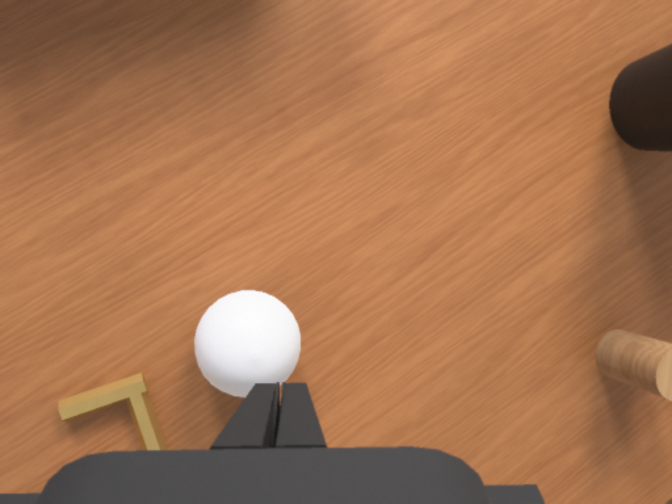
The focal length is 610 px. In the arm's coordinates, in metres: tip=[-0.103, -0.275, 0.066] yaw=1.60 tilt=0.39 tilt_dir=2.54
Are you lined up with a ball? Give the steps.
Ball: at (247, 341)
Going straight down, the gripper lands at: (251, 350)
Offset right in the picture ≈ -0.002 m
Offset up in the picture ≈ 0.003 m
Picture right, in the arm's axes = (cos(yaw), sin(yaw)) = (cos(1.60), sin(1.60)) = (-0.029, 1.000)
Picture up, in the arm's axes = (-sin(yaw), cos(yaw)) = (-1.000, -0.029)
Move = offset right * picture right + offset up * picture up = -0.002 * (-0.029, 1.000) + 0.003 * (-1.000, -0.029) = (-0.003, -0.002) m
Target = tip + move = (-0.103, -0.275) + (-0.003, -0.002) = (-0.106, -0.277) m
Length of the move = sqrt((-0.003)^2 + (-0.002)^2) = 0.004 m
Lined up (within 0.02 m)? 0.004 < 0.02, so yes
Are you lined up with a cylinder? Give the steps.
Cylinder: at (637, 361)
Going straight down, the gripper lands at: (251, 350)
Offset right in the picture ≈ 0.185 m
Offset up in the picture ≈ -0.020 m
Picture right, in the arm's axes = (cos(yaw), sin(yaw)) = (cos(1.60), sin(1.60)) = (-0.029, 1.000)
Picture up, in the arm's axes = (-sin(yaw), cos(yaw)) = (-1.000, -0.029)
Move = offset right * picture right + offset up * picture up = 0.185 * (-0.029, 1.000) + (-0.020) * (-1.000, -0.029) = (0.015, 0.186) m
Target = tip + move = (-0.103, -0.275) + (0.015, 0.186) = (-0.088, -0.089) m
Length of the move = sqrt(0.015^2 + 0.186^2) = 0.187 m
Lined up (within 0.02 m)? 0.187 >= 0.02, so no
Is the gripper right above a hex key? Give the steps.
Hex key: at (116, 395)
Going straight down, the gripper lands at: (251, 350)
Offset right in the picture ≈ -0.052 m
Offset up in the picture ≈ -0.024 m
Picture right, in the arm's axes = (cos(yaw), sin(yaw)) = (cos(1.60), sin(1.60)) = (-0.029, 1.000)
Picture up, in the arm's axes = (-sin(yaw), cos(yaw)) = (-1.000, -0.029)
Move = offset right * picture right + offset up * picture up = -0.052 * (-0.029, 1.000) + (-0.024) * (-1.000, -0.029) = (0.026, -0.051) m
Target = tip + move = (-0.103, -0.275) + (0.026, -0.051) = (-0.077, -0.326) m
Length of the move = sqrt(0.026^2 + (-0.051)^2) = 0.057 m
Lined up (within 0.02 m)? 0.057 >= 0.02, so no
